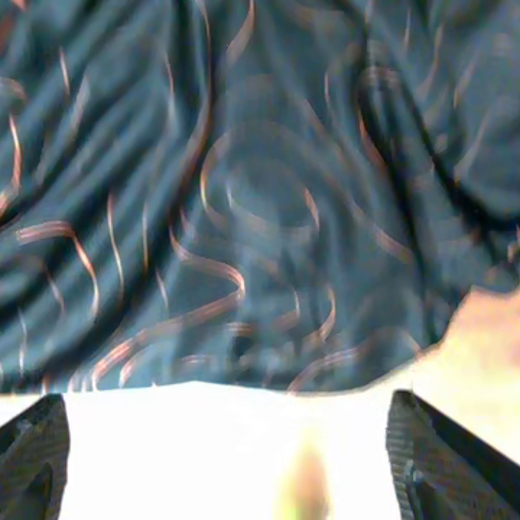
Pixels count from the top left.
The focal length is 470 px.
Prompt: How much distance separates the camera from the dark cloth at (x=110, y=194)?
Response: 9.0 in

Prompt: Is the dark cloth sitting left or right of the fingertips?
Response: left

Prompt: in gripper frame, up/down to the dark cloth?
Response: up 0.2 in

